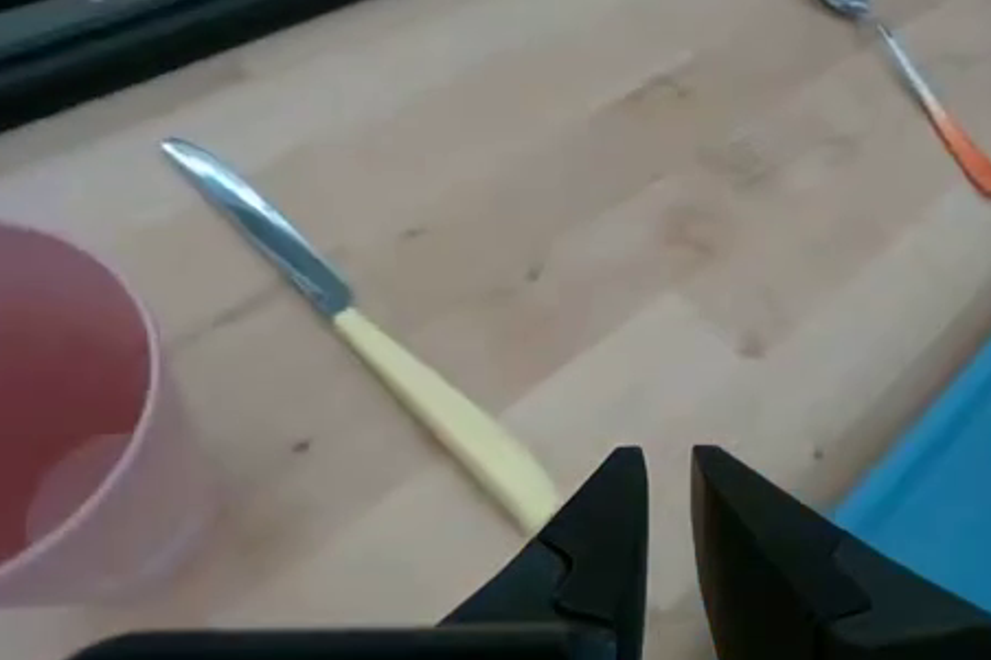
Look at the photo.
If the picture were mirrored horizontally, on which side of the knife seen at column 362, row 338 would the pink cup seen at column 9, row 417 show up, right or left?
right
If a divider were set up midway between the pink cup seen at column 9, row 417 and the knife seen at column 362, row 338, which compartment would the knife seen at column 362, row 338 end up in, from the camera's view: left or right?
right
